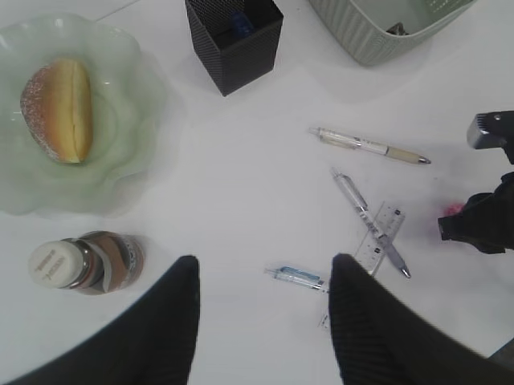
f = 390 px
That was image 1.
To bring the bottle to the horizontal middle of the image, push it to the right.
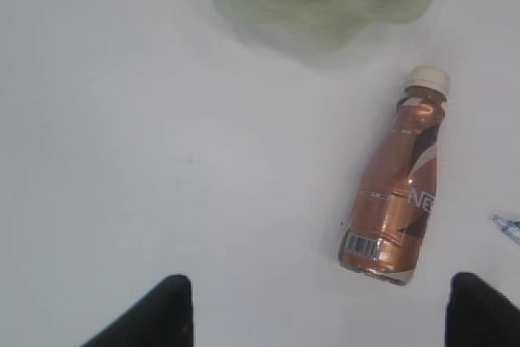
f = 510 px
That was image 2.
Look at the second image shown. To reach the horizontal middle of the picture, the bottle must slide left.
